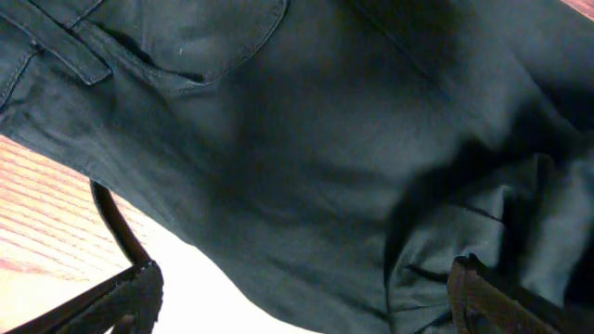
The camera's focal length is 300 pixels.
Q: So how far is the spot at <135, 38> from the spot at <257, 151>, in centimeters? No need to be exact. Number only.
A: 10
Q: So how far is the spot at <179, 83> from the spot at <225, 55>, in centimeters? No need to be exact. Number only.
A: 3
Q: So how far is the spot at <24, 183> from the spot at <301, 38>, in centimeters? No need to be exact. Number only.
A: 20
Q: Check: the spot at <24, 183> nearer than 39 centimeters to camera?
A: yes
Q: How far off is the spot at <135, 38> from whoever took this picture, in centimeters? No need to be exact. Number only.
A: 19
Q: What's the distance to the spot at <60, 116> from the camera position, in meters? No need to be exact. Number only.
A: 0.18
